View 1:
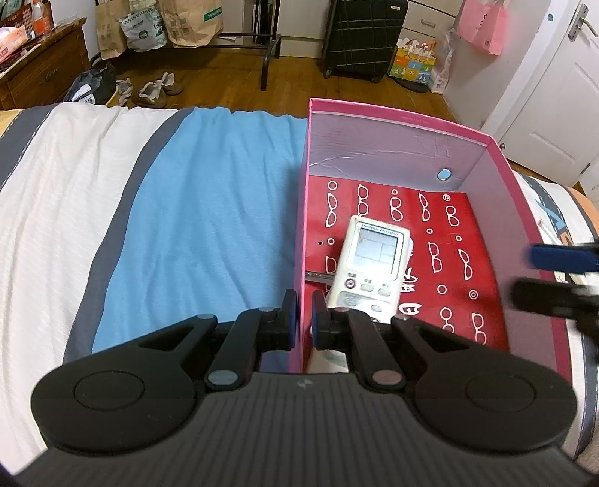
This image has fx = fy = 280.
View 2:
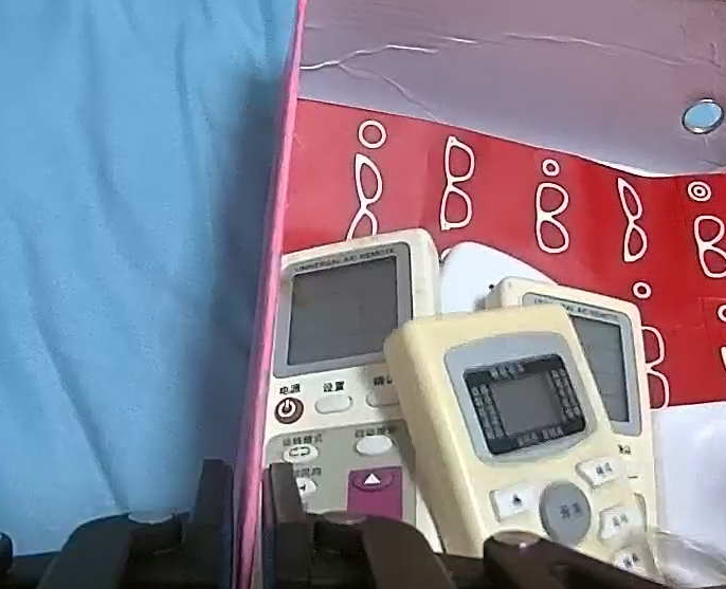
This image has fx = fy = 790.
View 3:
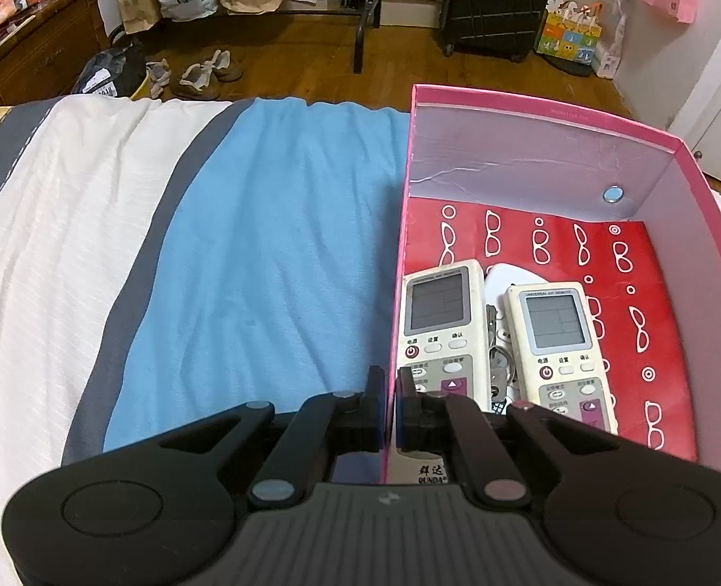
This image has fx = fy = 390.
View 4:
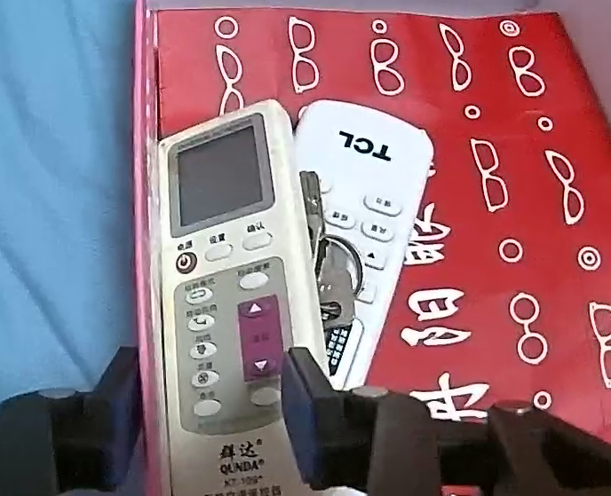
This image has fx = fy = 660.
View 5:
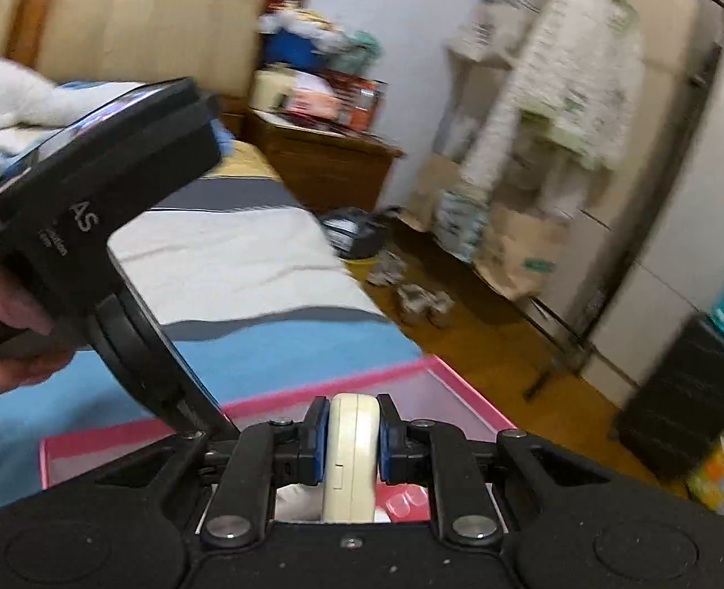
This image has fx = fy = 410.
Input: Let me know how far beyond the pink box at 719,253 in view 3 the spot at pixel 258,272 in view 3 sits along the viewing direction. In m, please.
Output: 0.106 metres
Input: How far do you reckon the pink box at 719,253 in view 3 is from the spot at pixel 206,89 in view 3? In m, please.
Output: 1.266 metres
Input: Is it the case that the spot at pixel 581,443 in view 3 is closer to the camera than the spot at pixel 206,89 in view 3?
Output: Yes
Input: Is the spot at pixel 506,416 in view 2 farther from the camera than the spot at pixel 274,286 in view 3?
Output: No
